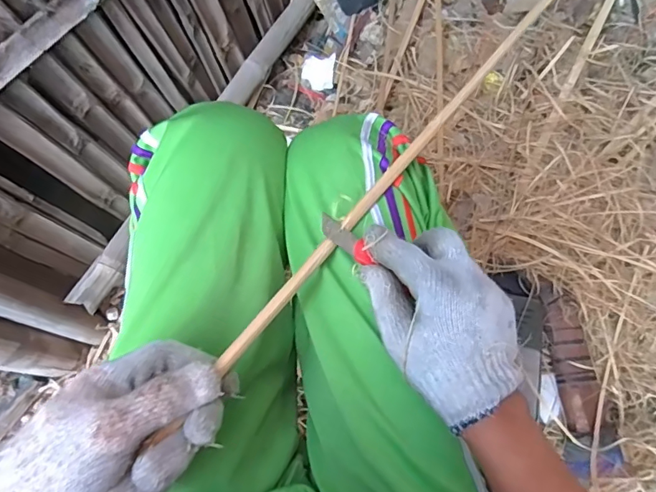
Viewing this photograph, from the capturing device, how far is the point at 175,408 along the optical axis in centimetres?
32.0

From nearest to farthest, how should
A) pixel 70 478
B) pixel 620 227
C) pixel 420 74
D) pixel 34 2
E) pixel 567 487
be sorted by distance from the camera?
pixel 70 478, pixel 567 487, pixel 34 2, pixel 620 227, pixel 420 74

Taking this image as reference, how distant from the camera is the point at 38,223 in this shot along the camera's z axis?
2.248ft

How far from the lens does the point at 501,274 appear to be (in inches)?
29.83

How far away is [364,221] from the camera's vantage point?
1.385ft

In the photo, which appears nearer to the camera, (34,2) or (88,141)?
(34,2)

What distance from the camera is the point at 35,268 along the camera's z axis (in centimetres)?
71.4

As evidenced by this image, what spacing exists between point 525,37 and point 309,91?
429 millimetres

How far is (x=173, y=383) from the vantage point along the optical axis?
1.062 feet

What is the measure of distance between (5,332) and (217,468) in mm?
445

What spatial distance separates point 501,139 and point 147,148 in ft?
1.987

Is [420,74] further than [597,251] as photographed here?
Yes

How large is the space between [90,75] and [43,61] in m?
0.080

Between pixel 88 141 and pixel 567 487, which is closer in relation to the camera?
pixel 567 487

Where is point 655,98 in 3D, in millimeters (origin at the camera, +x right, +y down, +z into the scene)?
(606, -274, 845)

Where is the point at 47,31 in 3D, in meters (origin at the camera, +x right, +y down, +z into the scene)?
(-0.318, -0.246, 0.569)

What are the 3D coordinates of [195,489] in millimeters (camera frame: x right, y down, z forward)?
(-104, 193, 396)

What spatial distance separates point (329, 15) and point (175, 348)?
0.823m

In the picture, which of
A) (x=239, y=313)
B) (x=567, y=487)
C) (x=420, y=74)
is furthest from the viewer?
(x=420, y=74)

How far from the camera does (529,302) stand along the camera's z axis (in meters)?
0.716

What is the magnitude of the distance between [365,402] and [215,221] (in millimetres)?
194

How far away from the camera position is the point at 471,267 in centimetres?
36.0

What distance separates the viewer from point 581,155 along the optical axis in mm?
780
